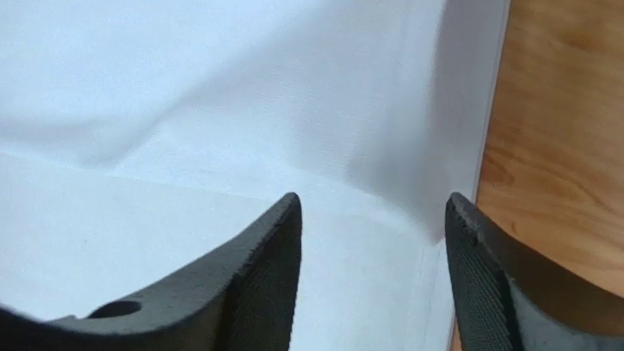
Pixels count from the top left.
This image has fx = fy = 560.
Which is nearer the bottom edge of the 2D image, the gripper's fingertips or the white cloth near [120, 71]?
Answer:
the gripper's fingertips
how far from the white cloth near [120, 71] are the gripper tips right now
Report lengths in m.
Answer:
~0.15 m
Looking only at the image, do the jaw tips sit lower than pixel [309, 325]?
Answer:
no
